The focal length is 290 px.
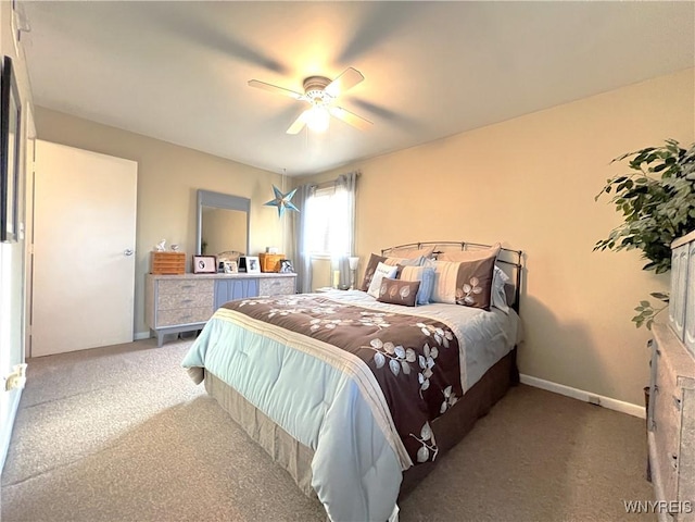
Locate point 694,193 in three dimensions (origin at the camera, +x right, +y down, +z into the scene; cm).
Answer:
(172, -34, 144)

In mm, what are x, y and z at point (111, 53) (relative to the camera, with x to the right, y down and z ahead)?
(-1704, -1493, 2100)

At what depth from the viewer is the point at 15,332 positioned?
189 cm

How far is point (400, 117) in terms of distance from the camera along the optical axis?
2914 millimetres

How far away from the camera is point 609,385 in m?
2.32

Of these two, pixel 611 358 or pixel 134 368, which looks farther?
pixel 134 368

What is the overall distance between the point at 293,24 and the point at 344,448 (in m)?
2.28

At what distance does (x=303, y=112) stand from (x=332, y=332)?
2089 mm

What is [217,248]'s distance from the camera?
4.32 m

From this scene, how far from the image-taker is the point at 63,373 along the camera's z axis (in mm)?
2582

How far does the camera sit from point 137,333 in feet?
11.9

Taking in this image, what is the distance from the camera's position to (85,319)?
3201 millimetres

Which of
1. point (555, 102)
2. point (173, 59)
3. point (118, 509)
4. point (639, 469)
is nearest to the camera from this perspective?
point (118, 509)

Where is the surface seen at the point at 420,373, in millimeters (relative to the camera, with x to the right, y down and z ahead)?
(355, 544, 1409)

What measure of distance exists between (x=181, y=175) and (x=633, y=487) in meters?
5.01

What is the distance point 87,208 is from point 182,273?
1.18 meters

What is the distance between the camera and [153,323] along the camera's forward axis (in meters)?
3.35

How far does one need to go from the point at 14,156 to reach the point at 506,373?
362 cm

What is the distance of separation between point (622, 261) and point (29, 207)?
5246 mm

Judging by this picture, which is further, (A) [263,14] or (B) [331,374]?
(A) [263,14]

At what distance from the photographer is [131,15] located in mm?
1767

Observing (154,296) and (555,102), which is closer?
(555,102)

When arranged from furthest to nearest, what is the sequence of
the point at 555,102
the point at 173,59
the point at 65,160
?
the point at 65,160 → the point at 555,102 → the point at 173,59
